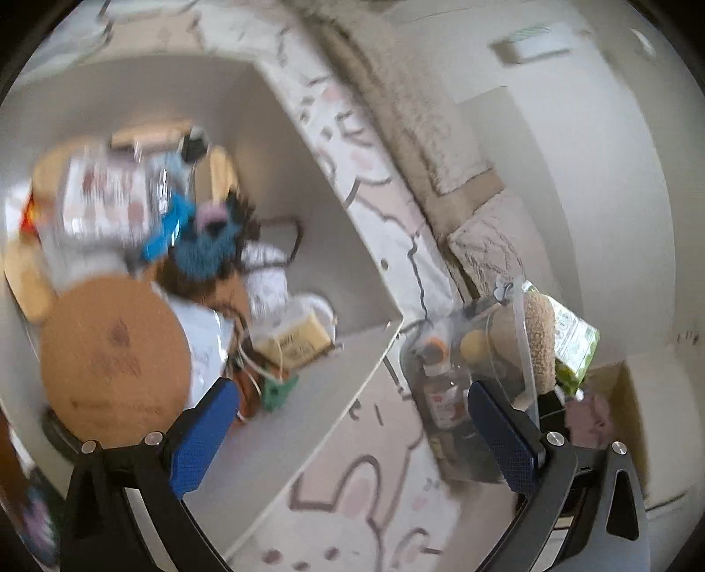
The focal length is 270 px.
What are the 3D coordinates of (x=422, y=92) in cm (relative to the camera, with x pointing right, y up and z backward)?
(18.4, 57.6, -56.4)

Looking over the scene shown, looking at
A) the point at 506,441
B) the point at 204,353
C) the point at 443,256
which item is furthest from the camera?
the point at 443,256

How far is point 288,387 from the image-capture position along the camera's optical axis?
21.7cm

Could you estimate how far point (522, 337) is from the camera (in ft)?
0.922

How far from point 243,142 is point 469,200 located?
71.8cm

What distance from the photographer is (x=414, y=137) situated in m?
0.578

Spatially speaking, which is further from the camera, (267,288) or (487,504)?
(487,504)

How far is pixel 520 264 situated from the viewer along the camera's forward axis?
69.6 cm

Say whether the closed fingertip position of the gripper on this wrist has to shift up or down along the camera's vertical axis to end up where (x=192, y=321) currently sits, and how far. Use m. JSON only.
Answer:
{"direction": "up", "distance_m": 0.024}

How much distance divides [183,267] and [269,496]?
5.49 inches

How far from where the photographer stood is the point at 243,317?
192mm

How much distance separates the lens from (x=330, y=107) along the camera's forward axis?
1.436 ft

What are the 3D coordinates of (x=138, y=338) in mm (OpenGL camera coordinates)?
(-116, -19, -110)

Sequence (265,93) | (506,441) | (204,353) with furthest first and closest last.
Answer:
(265,93)
(204,353)
(506,441)

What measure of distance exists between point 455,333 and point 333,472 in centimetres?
28.7

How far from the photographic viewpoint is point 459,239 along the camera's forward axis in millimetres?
653

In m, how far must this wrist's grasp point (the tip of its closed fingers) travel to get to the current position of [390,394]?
0.283

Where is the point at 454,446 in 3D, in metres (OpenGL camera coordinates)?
(0.176, -0.257, -0.413)

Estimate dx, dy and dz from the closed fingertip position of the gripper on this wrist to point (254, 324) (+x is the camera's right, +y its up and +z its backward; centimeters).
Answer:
(-7.8, 2.0, -7.0)

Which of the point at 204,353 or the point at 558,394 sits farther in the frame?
the point at 558,394

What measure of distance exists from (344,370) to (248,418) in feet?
0.301

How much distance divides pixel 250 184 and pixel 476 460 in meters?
0.539

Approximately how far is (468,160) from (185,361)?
840mm

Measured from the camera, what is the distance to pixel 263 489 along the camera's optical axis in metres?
0.115

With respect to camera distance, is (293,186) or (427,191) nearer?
(293,186)

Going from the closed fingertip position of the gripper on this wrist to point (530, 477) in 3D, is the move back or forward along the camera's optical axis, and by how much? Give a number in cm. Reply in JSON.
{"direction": "back", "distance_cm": 7.5}

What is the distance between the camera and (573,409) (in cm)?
89.9
